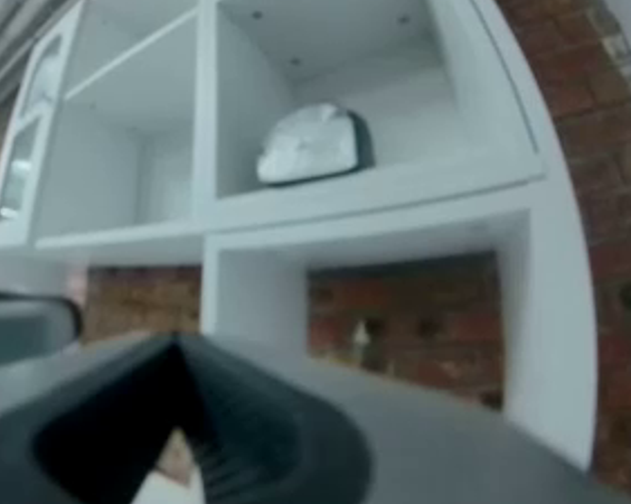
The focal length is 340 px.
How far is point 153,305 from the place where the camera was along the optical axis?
2.389ft

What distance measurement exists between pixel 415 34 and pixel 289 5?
215 mm

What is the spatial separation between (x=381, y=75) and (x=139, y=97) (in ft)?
1.48

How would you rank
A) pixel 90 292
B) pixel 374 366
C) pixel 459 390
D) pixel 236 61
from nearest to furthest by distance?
pixel 236 61 < pixel 459 390 < pixel 374 366 < pixel 90 292

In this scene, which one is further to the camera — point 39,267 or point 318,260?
point 39,267

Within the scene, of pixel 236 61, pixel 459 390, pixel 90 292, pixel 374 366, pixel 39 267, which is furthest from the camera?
pixel 90 292

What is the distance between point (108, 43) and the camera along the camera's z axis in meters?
0.60

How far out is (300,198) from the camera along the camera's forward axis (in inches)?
11.45

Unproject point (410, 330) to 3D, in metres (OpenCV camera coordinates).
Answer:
(0.145, 0.118, 0.549)

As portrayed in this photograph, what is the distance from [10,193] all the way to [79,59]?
36.3 centimetres

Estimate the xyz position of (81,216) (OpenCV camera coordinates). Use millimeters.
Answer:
(-453, -54, 555)

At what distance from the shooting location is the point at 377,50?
51.8 centimetres

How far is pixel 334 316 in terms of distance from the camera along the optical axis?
0.59 m

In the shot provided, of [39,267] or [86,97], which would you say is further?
[39,267]

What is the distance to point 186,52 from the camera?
1.473 feet

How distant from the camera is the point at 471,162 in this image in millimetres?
248

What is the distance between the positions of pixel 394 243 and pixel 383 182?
0.09 meters

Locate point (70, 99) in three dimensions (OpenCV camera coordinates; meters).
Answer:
(-0.475, -0.298, 0.499)

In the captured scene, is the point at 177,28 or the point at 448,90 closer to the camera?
the point at 177,28

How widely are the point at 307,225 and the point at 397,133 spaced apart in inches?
11.66

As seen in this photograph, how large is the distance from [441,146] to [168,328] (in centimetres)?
62.4

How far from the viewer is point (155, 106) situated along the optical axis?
1.910 ft

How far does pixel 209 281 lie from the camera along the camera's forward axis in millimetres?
315
